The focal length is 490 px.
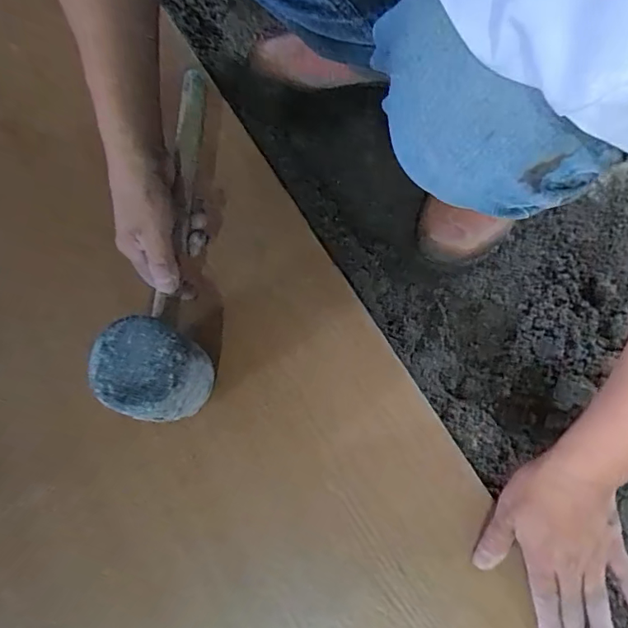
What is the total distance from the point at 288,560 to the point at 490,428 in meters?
0.24

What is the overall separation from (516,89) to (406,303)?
1.167ft

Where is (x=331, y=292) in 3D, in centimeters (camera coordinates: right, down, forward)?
(1.8, -2.3, 50.5)

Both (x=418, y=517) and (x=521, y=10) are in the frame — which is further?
(x=418, y=517)

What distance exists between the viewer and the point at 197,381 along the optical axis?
0.41m

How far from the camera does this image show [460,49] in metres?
0.21

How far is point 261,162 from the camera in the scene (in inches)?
21.80

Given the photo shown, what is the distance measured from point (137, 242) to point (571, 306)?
0.46m

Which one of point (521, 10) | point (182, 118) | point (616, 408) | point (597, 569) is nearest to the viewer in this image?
point (521, 10)

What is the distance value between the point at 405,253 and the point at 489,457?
24.2 cm

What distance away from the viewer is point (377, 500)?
451 millimetres

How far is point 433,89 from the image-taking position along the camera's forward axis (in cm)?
22.5

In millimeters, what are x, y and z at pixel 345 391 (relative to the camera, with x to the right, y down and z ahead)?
(31, 76, 480)

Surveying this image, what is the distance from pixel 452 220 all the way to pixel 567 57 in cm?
38.8

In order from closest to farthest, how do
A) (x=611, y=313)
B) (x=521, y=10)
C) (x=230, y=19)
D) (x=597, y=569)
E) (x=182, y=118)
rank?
(x=521, y=10) → (x=597, y=569) → (x=182, y=118) → (x=611, y=313) → (x=230, y=19)

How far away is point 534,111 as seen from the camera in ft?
0.69

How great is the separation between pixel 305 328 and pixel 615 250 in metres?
0.39

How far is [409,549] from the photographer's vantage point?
1.439 feet

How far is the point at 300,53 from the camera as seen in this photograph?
1.964 feet

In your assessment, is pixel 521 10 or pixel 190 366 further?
pixel 190 366

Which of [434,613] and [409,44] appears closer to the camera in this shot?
[409,44]

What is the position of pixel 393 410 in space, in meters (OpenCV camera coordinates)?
(0.078, 0.095, 0.478)

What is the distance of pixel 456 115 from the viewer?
0.23 metres
